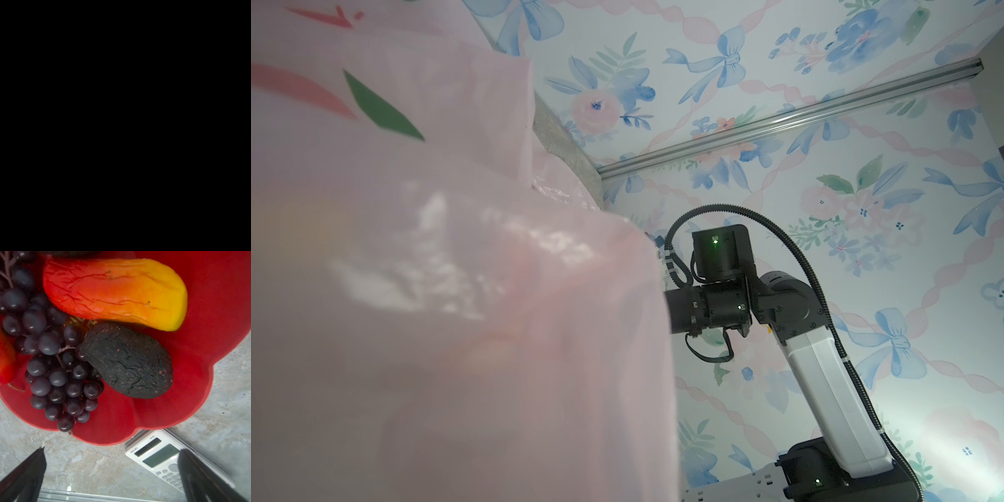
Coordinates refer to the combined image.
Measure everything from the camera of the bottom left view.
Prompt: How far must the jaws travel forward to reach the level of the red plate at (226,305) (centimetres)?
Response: about 4.8 centimeters

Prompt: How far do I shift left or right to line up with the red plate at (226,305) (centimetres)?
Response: right: 8.3 centimeters

